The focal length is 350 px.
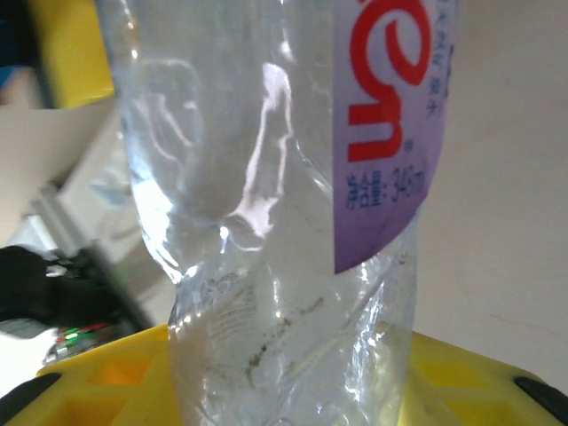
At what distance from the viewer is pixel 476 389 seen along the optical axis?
0.061 m

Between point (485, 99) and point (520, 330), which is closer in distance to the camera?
point (520, 330)

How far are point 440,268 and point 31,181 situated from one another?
68.9 centimetres

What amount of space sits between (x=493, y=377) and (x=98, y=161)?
0.636 metres

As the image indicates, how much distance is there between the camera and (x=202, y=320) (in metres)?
0.064

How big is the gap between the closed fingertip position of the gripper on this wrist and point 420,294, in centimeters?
21.8

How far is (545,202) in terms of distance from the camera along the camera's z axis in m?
0.258

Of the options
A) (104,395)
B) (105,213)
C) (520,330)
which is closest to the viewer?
(104,395)

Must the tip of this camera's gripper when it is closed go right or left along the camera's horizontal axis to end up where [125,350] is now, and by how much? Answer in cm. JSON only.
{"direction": "left", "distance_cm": 3.5}

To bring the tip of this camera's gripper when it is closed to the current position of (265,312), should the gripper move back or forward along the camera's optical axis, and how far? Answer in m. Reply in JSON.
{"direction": "back", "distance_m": 0.033}

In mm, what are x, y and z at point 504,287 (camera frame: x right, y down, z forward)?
(163, 55, 254)

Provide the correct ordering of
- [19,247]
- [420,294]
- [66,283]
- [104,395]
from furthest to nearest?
1. [66,283]
2. [19,247]
3. [420,294]
4. [104,395]

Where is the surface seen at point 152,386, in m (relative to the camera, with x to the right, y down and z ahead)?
(-0.023, 0.030, 0.061)

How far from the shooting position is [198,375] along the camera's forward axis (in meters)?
0.062

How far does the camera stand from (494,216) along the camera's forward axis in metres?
0.272

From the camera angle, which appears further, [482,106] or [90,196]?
[90,196]

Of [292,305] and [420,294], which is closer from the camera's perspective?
[292,305]

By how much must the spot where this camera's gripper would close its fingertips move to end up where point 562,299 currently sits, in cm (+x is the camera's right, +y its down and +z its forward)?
(19.0, 2.6, 14.2)

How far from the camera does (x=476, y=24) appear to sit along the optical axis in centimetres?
33.0

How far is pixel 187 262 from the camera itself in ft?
0.211

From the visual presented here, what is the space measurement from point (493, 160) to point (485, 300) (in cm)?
11.4

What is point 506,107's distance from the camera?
29.3 centimetres

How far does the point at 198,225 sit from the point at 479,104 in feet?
1.059

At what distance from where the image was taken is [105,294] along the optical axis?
448 millimetres

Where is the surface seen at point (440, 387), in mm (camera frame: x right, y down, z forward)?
(28, 31, 61)

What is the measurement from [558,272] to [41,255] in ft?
1.610
